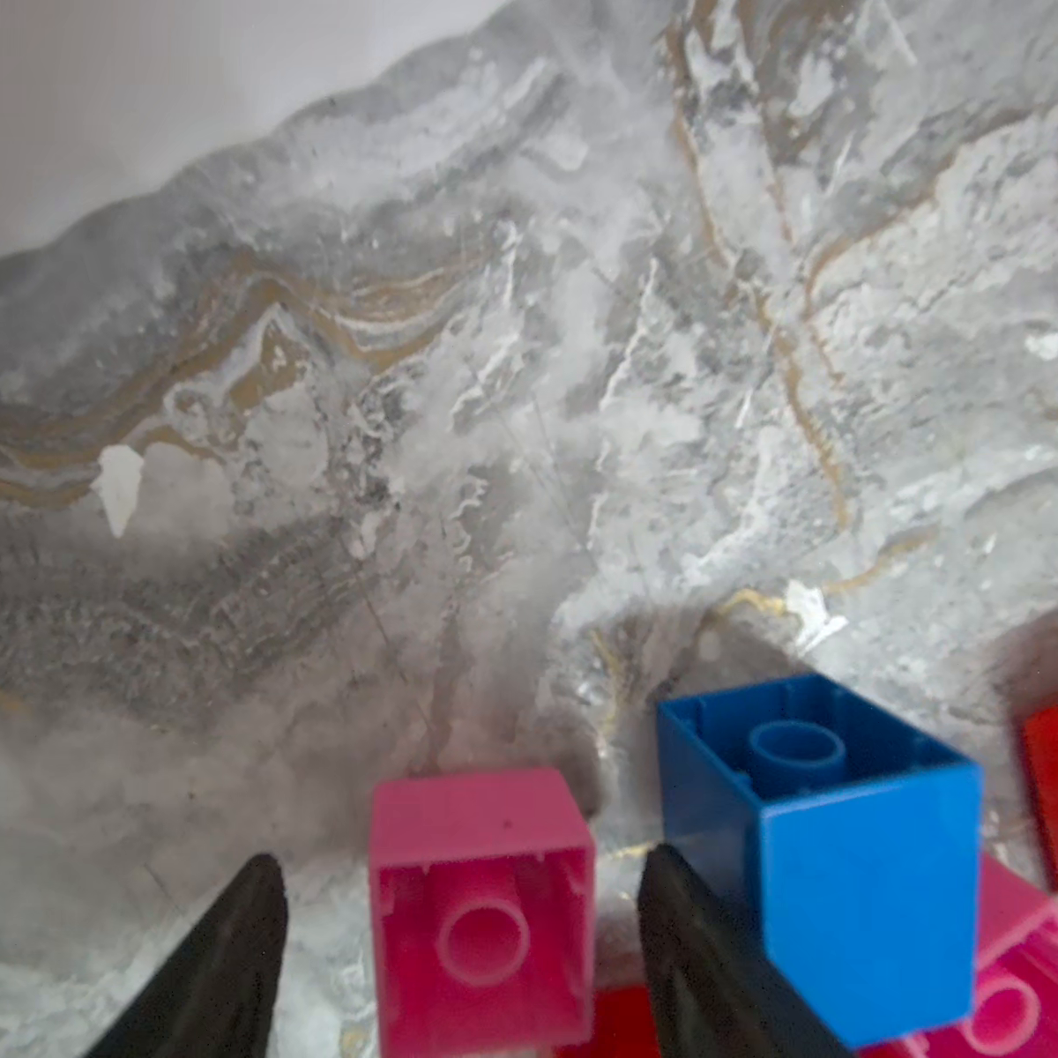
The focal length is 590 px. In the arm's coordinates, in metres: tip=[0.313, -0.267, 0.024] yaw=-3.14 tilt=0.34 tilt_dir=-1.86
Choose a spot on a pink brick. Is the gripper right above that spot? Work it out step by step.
Pink brick: pixel (482, 900)
Spot straight below the gripper: (454, 888)
Error right in the image ≈ 0.003 m
Error up in the image ≈ 0.005 m (measured parallel to the ground, though from here the point appears below the landing spot)
Image right, in the arm's axes = (cos(yaw), sin(yaw)) = (cos(-3.14), sin(-3.14)) = (-1.000, -0.002)
Image up, in the arm's axes = (-sin(yaw), cos(yaw)) = (0.002, -1.000)
Move = error right × image right + error up × image up = 0.003 × (-1.000, -0.002) + 0.005 × (0.002, -1.000) = (-0.003, -0.005) m
Goal = tip + move = (0.313, -0.267) + (-0.003, -0.005) = (0.310, -0.272) m
Distance to move = √((-0.003)² + (-0.005)²) = 0.006 m
Lined up (within 0.02 m)? 0.006 < 0.02, so yes
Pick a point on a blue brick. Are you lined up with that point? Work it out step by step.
Blue brick: pixel (824, 823)
Spot straight below the gripper: (454, 888)
Error right in the image ≈ 0.047 m
Error up in the image ≈ 0.019 m
Image right, in the arm's axes = (cos(yaw), sin(yaw)) = (cos(-3.14), sin(-3.14)) = (-1.000, -0.002)
Image up, in the arm's axes = (-sin(yaw), cos(yaw)) = (0.002, -1.000)
Move = error right × image right + error up × image up = 0.047 × (-1.000, -0.002) + 0.019 × (0.002, -1.000) = (-0.047, -0.019) m
Goal = tip + move = (0.313, -0.267) + (-0.047, -0.019) = (0.266, -0.286) m
Distance to move = √((-0.047)² + (-0.019)²) = 0.051 m
Lined up (within 0.02 m)? 0.051 ≥ 0.02, so no
